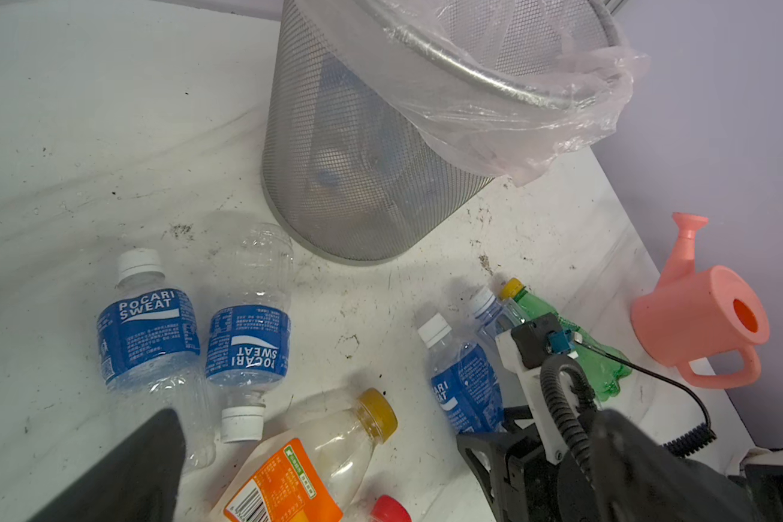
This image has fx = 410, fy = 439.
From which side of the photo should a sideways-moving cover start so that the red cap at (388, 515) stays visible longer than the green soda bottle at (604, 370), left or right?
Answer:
right
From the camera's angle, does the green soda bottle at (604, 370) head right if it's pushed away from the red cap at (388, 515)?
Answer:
yes
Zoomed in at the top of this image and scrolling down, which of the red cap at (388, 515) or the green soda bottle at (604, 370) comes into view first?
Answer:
the green soda bottle
